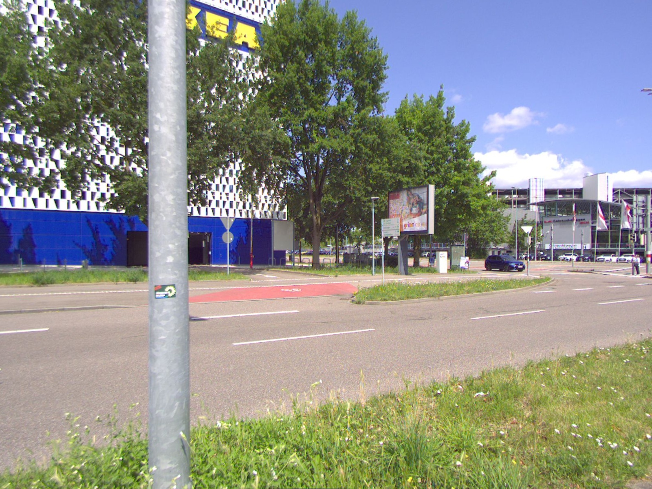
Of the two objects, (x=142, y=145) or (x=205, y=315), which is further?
(x=205, y=315)

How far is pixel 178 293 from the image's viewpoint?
47.2 ft

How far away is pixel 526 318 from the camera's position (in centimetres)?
926

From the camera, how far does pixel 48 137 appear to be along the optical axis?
19.0m

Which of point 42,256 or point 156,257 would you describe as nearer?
point 156,257

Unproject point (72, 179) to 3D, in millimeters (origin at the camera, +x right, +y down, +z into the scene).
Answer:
(-12629, -3124, 19545)

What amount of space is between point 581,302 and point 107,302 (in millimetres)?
14184

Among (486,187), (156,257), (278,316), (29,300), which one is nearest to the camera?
(156,257)

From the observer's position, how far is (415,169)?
30096 mm

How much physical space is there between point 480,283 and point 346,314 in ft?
30.1

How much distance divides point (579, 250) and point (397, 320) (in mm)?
85595

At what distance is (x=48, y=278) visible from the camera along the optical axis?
16.1 m

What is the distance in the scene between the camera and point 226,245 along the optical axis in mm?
39584

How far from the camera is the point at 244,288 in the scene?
53.4ft

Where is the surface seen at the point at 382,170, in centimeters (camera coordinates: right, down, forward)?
(392, -497, 2824)

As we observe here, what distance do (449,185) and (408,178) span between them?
6382mm

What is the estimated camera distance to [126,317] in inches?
372

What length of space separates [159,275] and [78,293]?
14013 millimetres

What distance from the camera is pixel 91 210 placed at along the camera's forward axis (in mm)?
32614

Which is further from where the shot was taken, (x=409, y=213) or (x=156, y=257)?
(x=409, y=213)

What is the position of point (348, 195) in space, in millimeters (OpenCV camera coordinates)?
(1749, -3656, 31599)

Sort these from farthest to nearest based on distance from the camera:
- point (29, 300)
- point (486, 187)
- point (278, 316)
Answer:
1. point (486, 187)
2. point (29, 300)
3. point (278, 316)

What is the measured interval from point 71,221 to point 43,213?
1.94 meters
